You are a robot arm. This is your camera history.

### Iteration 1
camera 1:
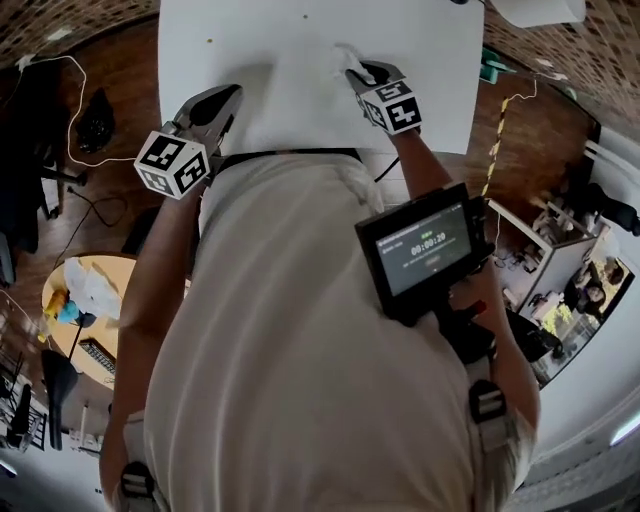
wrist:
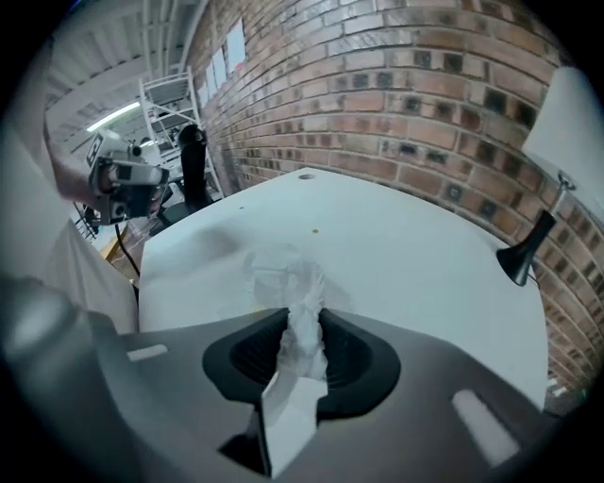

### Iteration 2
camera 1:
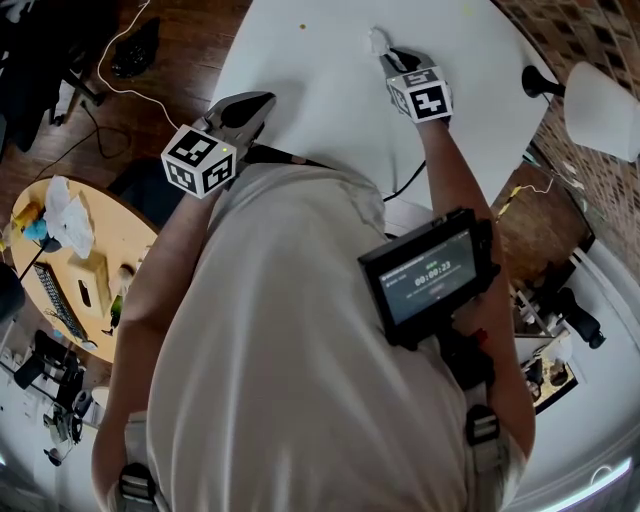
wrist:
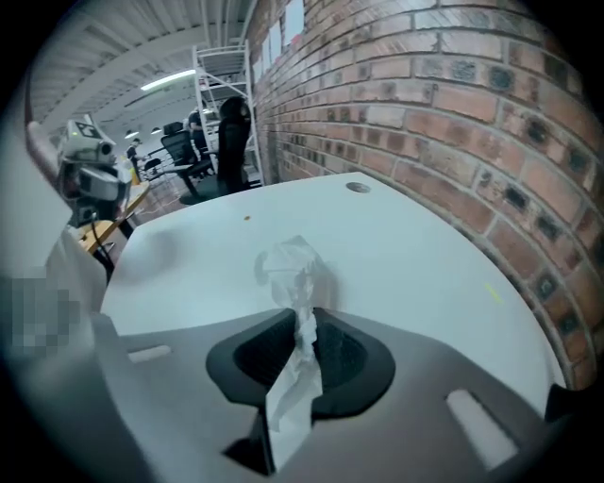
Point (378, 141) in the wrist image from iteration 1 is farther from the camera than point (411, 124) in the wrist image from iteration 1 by 8.4 cm.
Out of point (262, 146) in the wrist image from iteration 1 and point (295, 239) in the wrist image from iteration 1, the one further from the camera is point (262, 146) in the wrist image from iteration 1.
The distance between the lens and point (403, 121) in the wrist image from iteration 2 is 22.1 cm.
